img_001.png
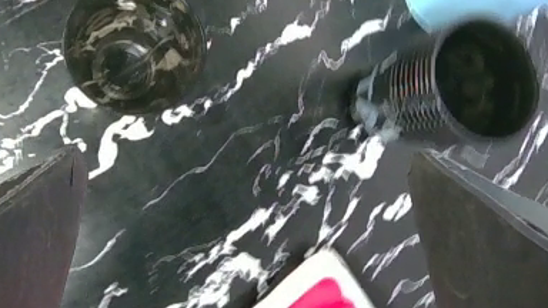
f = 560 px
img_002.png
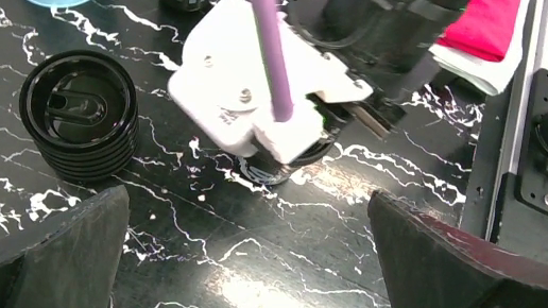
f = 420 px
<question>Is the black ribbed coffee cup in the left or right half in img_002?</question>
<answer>left</answer>
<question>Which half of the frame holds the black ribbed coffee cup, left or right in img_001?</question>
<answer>right</answer>
